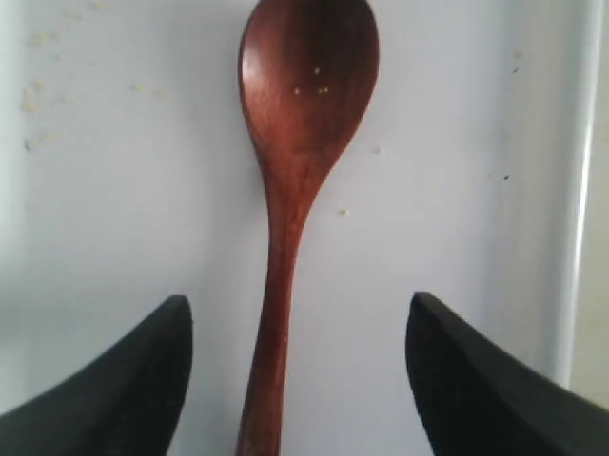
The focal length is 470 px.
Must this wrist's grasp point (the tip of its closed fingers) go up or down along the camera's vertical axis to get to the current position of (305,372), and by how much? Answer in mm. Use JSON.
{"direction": "down", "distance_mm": 25}

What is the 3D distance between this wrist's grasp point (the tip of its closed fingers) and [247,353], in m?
0.049

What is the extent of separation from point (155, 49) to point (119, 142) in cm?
3.4

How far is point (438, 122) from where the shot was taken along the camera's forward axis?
163mm

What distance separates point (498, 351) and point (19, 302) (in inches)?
5.90

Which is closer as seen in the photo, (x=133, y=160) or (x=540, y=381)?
(x=540, y=381)

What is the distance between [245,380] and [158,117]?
9.5 cm

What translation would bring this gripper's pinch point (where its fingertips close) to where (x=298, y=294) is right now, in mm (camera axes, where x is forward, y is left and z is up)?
(42, 1, 2)

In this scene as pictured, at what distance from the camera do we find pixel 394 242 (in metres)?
0.163

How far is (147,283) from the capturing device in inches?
6.33

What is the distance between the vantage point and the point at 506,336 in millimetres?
165

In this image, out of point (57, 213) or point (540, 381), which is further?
point (57, 213)

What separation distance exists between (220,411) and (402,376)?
64 mm

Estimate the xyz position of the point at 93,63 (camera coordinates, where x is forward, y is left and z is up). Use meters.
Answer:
(0.158, 0.070, 0.048)

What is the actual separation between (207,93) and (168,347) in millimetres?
90

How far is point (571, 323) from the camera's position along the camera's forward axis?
6.60 inches

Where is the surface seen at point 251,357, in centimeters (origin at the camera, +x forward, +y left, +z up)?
(16.2, 1.8, -5.1)

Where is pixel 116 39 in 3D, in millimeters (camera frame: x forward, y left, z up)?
(158, 62, 56)

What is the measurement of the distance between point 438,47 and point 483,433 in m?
0.127

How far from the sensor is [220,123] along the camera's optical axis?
16.0 centimetres

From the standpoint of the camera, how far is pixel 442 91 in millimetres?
163

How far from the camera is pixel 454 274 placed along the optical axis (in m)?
0.164

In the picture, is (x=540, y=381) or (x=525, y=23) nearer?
(x=540, y=381)

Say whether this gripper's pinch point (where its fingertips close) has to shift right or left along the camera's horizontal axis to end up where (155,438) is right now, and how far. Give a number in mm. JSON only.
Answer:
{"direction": "left", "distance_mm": 29}

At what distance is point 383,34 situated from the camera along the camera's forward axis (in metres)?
0.162
